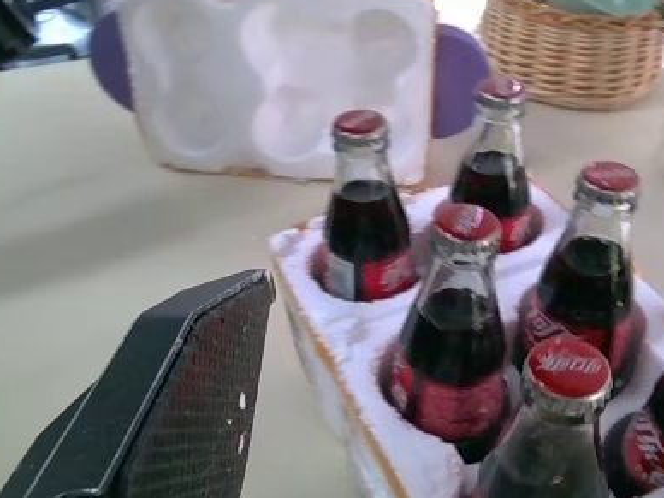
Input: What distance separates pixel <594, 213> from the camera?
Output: 28.4 centimetres
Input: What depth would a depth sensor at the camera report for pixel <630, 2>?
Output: 66.1 centimetres
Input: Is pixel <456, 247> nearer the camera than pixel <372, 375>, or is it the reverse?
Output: Pixel <456, 247>
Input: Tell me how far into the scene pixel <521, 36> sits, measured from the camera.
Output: 68.0 centimetres
